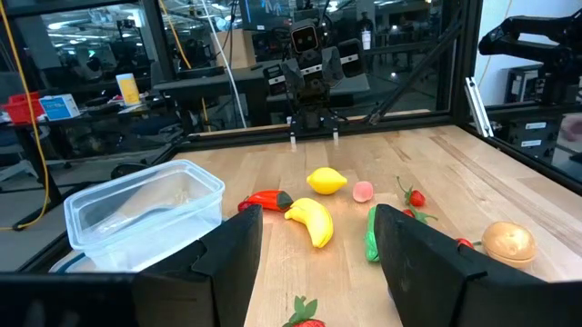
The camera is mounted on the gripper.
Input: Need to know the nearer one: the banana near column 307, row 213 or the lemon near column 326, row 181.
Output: The banana.
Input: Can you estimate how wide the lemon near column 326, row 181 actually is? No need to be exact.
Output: 0.05 meters.
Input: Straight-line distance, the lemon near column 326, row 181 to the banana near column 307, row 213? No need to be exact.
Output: 0.09 meters.
